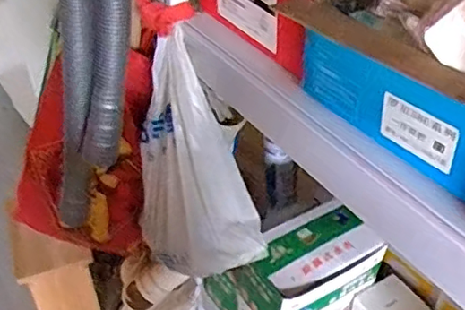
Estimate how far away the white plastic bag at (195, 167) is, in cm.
68.8
